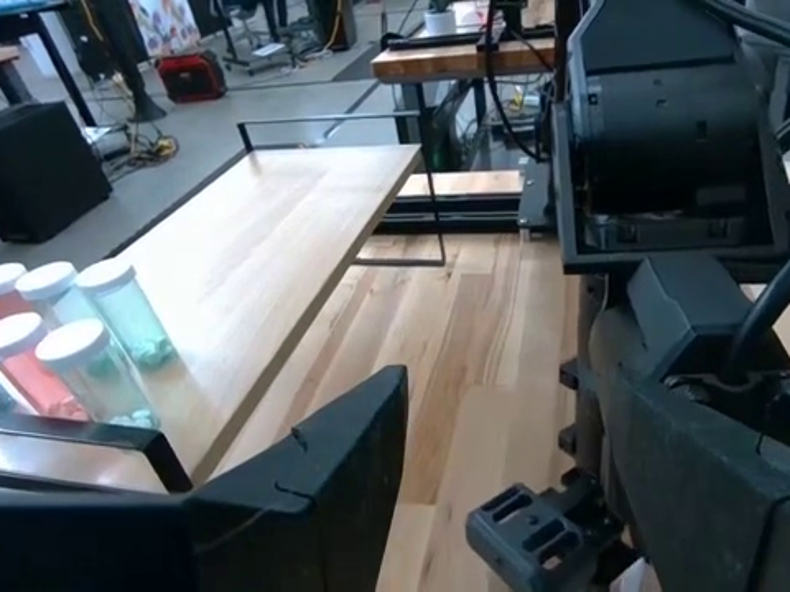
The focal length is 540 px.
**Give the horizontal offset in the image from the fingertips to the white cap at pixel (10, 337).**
21.1 cm left.

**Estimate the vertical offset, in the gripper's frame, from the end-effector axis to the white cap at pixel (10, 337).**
3.9 cm down.

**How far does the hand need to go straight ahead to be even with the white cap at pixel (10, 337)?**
11.3 cm.

